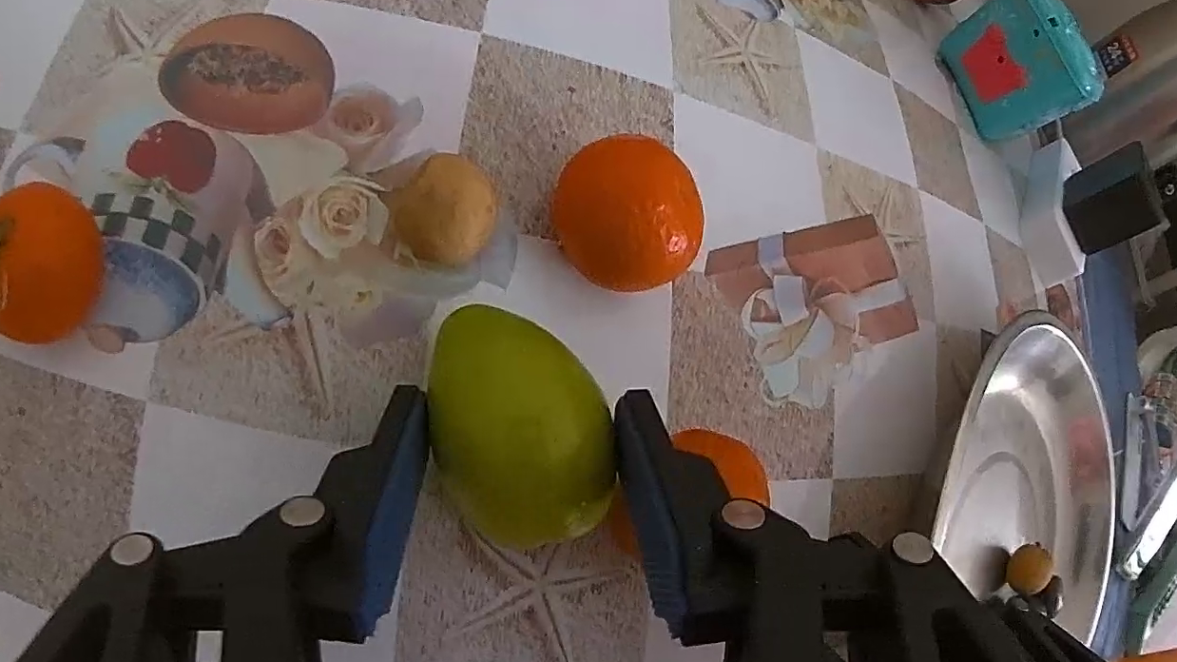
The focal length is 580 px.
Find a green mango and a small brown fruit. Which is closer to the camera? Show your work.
Green mango: pixel (520, 426), depth ≈ 10.4 cm
Small brown fruit: pixel (444, 207), depth ≈ 13.0 cm
Comparison: 10.4 < 13.0
Answer: green mango
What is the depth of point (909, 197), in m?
0.212
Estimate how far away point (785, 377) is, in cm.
16.6
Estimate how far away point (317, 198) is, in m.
0.143
